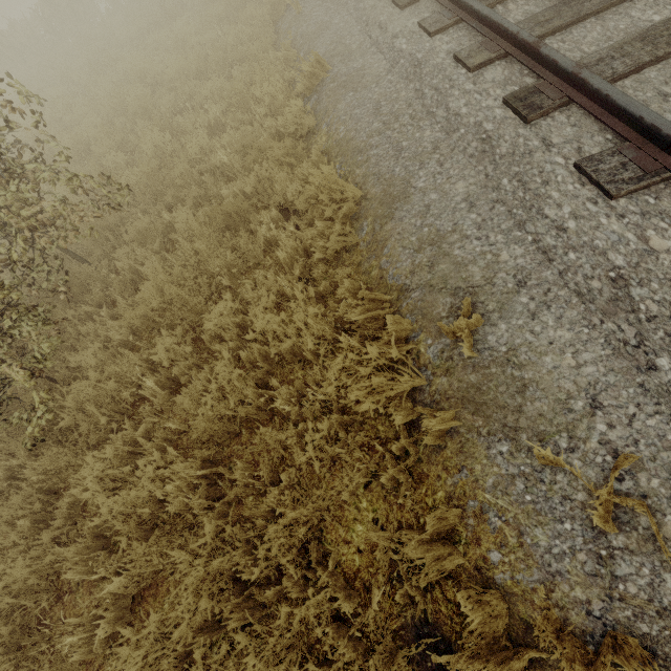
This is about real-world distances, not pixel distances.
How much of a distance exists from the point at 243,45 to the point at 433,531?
33.0 feet

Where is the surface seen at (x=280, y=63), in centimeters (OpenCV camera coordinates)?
(-107, -527, 650)

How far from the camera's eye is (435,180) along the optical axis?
136 inches

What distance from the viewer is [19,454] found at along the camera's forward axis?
361 centimetres

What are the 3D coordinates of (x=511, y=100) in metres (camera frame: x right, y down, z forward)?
(1.76, -2.36, 3.37)

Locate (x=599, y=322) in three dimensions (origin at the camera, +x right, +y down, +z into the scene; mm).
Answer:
(1828, -91, 2326)

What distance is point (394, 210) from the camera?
350 centimetres

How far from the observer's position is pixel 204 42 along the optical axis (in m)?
8.46

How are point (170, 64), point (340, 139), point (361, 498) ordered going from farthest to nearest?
point (170, 64) > point (340, 139) > point (361, 498)

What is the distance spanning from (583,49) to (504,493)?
444 cm

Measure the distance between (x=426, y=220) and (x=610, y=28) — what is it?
2.85m

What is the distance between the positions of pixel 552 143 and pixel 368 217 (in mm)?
1796

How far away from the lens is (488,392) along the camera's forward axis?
2.39 meters

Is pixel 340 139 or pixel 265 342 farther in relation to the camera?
pixel 340 139

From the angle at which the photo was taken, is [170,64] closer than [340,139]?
No

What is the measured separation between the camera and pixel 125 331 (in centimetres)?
433

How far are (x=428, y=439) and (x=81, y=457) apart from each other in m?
3.59

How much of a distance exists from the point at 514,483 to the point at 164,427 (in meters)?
3.45

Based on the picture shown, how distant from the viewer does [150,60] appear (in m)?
8.42

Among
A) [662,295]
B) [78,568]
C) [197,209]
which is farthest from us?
[197,209]

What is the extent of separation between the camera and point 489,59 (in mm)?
3801

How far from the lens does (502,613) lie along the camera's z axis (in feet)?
6.57

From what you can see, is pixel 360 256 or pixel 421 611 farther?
pixel 360 256
